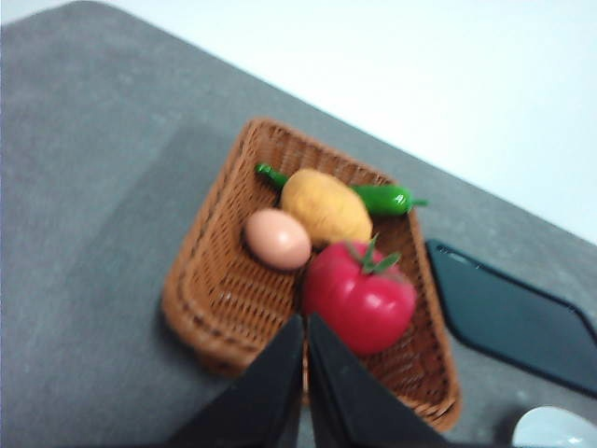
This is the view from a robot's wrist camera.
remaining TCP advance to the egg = 20.3 cm
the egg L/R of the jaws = left
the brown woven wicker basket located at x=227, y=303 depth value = 30.7 cm
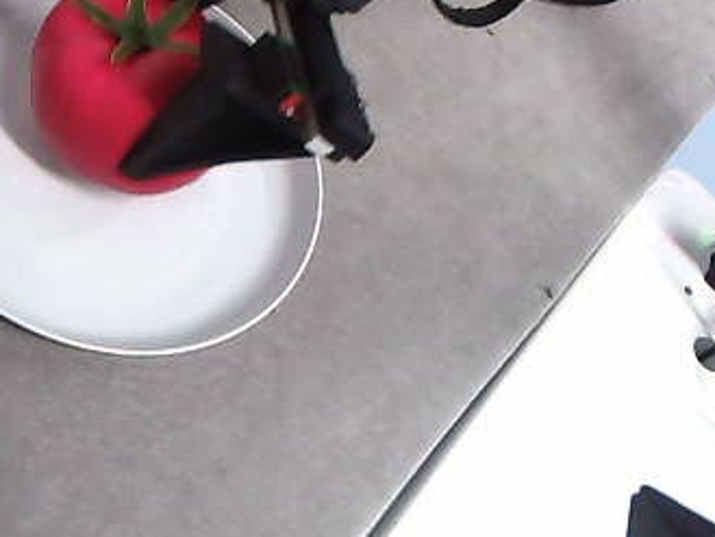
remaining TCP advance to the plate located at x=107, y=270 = 27.1 cm
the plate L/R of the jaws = left
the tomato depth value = 35.9 cm
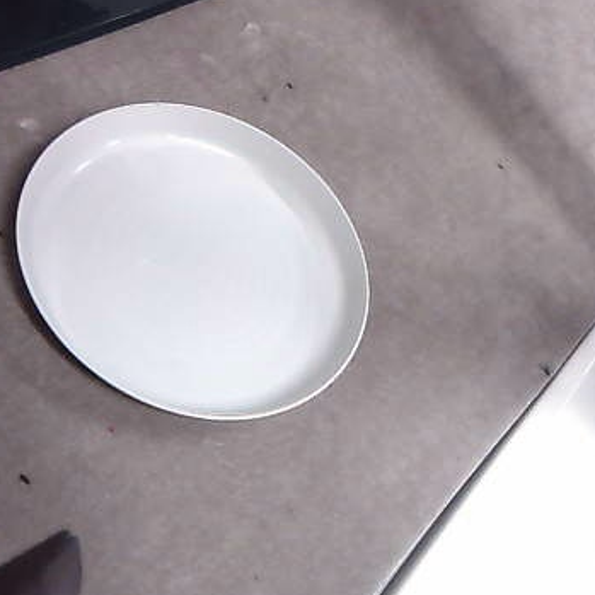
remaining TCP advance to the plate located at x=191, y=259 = 30.6 cm
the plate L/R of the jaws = left
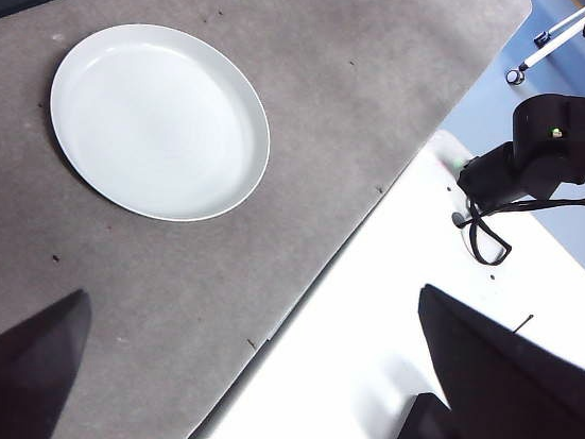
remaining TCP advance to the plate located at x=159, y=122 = 30.5 cm
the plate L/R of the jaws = left
